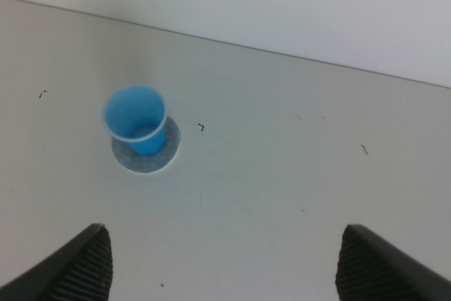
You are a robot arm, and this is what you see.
The cup at column 136, row 118 sits 376 millimetres from the gripper's fingertips.
